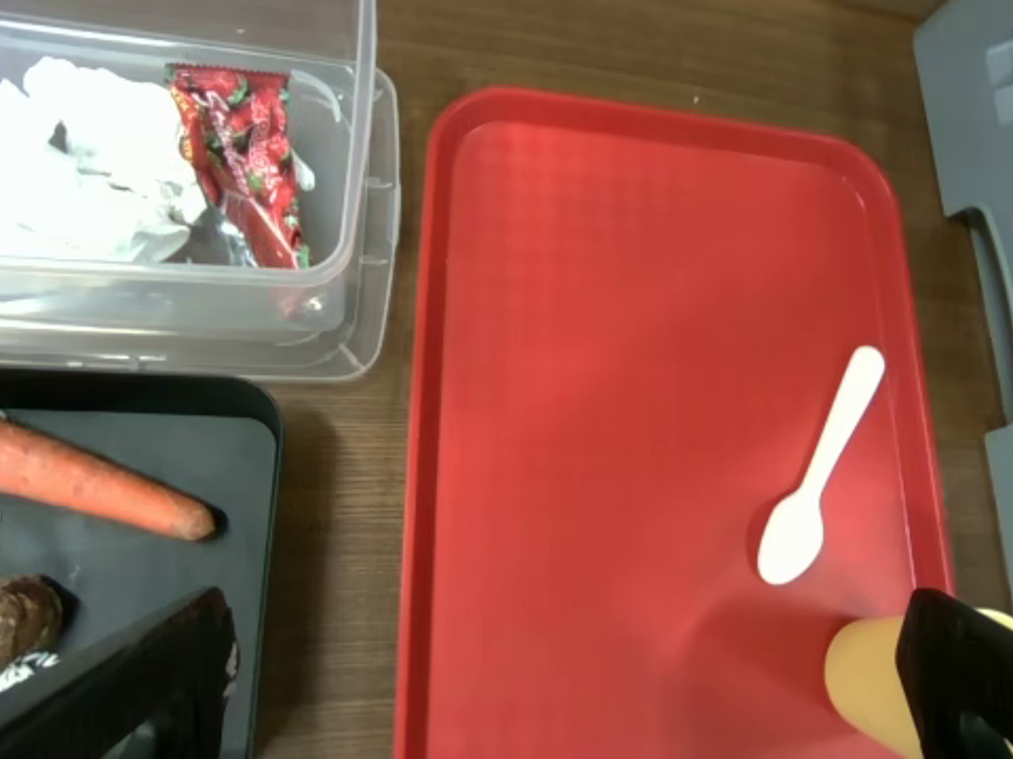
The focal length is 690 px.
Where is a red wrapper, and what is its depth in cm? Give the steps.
Location: (231, 102)
Opposite edges: (196, 171), (292, 160)
Span in the image = sqrt((292 - 196)**2 + (171 - 160)**2) = 97 px
Real span ~ 4.8 cm
Depth = focal length * real span / span in the image = 690 * 4.8 / 97 = 34.1 cm
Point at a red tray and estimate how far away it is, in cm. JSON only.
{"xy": [667, 275], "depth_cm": 40.5}
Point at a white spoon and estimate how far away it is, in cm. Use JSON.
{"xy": [794, 530], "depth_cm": 37.5}
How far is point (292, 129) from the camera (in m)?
0.37
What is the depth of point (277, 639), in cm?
31.0
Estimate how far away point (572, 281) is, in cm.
39.0
